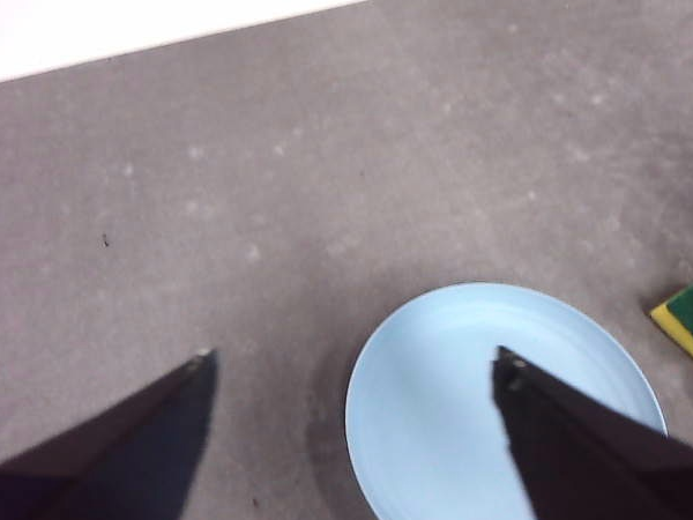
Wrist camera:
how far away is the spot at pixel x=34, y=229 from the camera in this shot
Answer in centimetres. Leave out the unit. 47.4
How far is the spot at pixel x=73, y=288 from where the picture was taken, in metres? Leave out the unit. 0.436
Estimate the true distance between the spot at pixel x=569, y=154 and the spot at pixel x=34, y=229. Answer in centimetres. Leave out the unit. 50.0
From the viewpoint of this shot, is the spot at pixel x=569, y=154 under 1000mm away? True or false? True
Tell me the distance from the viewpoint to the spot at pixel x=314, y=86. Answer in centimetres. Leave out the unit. 57.8
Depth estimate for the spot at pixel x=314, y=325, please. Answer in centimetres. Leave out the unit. 40.9
